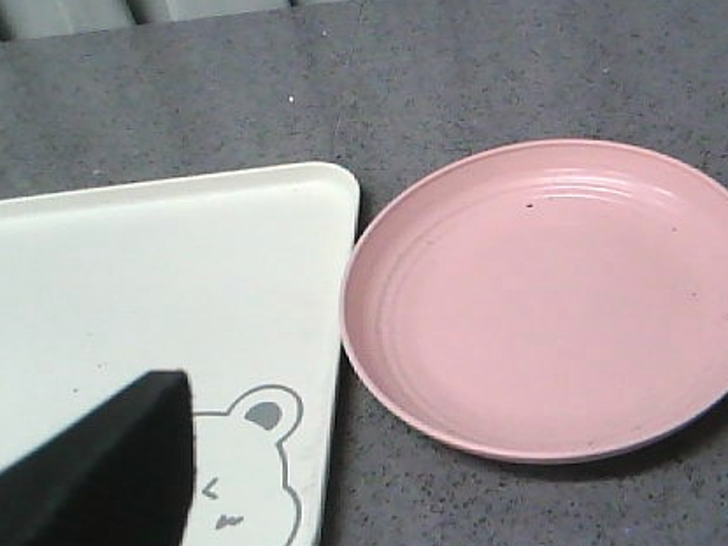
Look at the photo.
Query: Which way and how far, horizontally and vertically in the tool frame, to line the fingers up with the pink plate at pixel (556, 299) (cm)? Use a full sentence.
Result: In the gripper's frame, pointing the fingers straight at the pink plate at pixel (556, 299) calls for a shift of 4.3 cm to the right and 11.5 cm down.
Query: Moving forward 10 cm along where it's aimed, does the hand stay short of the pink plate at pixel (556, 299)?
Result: Yep.
